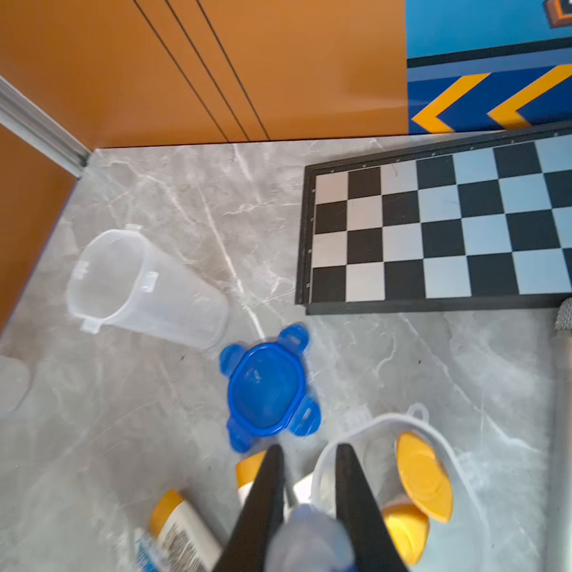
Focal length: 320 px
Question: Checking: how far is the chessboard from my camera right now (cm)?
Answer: The chessboard sits 27.9 centimeters from the camera.

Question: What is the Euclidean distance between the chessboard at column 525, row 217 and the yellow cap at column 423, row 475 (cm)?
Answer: Measured point to point, the chessboard at column 525, row 217 and the yellow cap at column 423, row 475 are 22.4 centimeters apart.

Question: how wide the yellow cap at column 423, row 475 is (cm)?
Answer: The breadth of the yellow cap at column 423, row 475 is about 2.2 centimeters.

